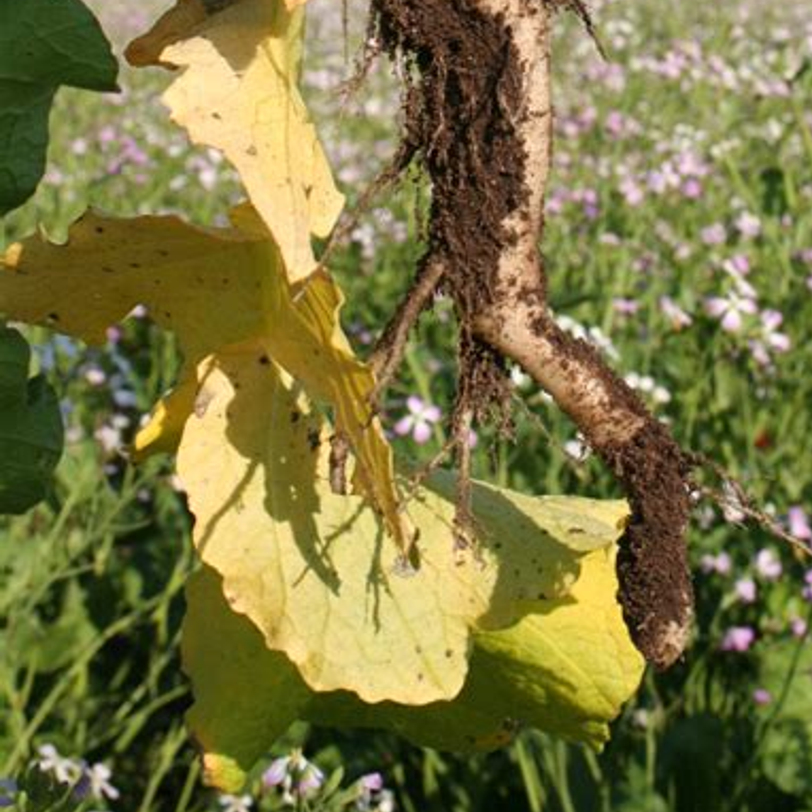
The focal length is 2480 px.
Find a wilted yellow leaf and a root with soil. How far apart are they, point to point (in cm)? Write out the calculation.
Wilted yellow leaf: pixel (489, 706), depth: about 60.0 cm
Root with soil: pixel (481, 18), depth: about 59.9 cm
Difference in the image plane: about 16.7 cm
Depth difference = 60.0 - 59.9 = 0.1 cm
Straight-line distance = sqrt(difference in the image plane^2 + depth difference^2) = sqrt(16.7^2 + 0.1^2) = 16.7 cm
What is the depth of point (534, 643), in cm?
57.7
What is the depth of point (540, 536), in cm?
57.5
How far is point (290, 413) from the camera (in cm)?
54.3
